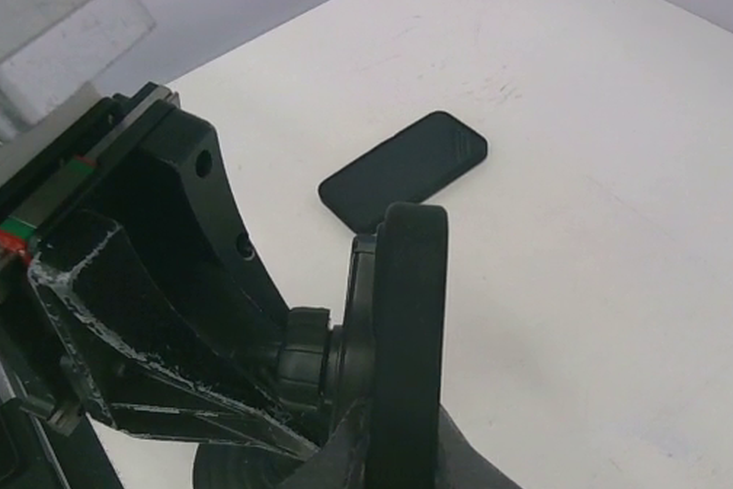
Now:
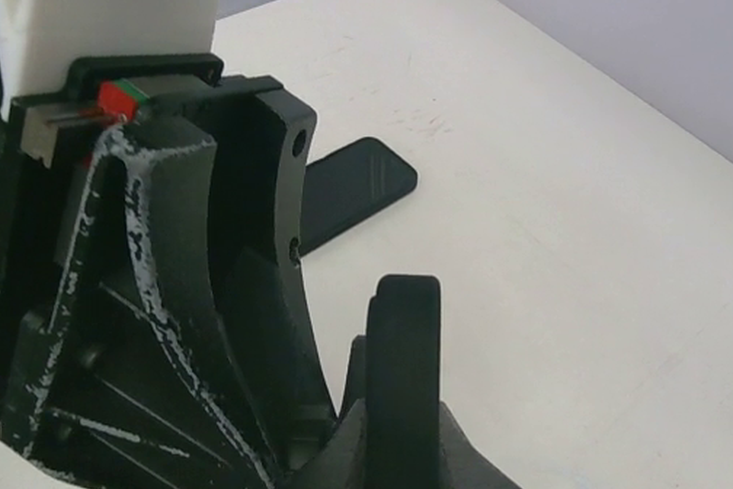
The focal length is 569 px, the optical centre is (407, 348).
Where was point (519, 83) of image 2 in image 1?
[595, 37]
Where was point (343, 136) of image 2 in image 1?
[413, 112]
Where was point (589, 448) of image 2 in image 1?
[677, 410]
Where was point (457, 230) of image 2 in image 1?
[529, 195]
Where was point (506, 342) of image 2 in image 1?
[584, 304]
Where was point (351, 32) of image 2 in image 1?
[418, 11]
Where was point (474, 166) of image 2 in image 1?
[547, 128]
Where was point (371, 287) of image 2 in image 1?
hidden
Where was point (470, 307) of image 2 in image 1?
[544, 271]
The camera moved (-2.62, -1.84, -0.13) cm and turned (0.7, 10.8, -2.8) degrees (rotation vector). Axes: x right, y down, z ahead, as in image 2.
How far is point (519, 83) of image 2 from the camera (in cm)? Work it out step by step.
In image 1: (595, 37)
Lens distortion: small
With the camera's turn undone = (595, 37) rotated by (-0.7, -10.8, 2.8) degrees = (495, 66)
Shift in x = 495 - 519 = -24 px
Pixels from centre = 495 - 407 = 88 px
Depth = (focal length · move right - pixels from centre · move ahead) / shift = (569 · (-2.62) - 88 · (-0.13)) / (-24) = (-1490.78 - (-11.44)) / (-24) = -1479.34 / (-24) = 61.6 cm
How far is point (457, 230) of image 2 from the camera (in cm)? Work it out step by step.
In image 1: (529, 195)
Lens distortion: small
With the camera's turn undone = (529, 195) rotated by (-0.7, -10.8, 2.8) degrees = (427, 209)
Shift in x = 427 - 457 = -30 px
Pixels from centre = 427 - 407 = 20 px
Depth = (focal length · move right - pixels from centre · move ahead) / shift = (569 · (-2.62) - 20 · (-0.13)) / (-30) = (-1490.78 - (-2.6)) / (-30) = -1488.18 / (-30) = 49.6 cm
